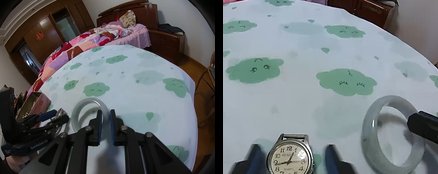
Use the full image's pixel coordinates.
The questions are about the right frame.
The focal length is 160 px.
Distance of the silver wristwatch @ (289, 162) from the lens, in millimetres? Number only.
96
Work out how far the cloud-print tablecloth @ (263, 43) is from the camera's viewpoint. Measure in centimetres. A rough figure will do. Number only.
20
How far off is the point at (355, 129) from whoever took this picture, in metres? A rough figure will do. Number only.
0.15
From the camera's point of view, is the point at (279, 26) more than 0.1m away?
Yes.
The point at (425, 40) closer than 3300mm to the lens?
Yes.
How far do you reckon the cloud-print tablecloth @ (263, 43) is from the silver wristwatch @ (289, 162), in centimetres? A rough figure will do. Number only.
17
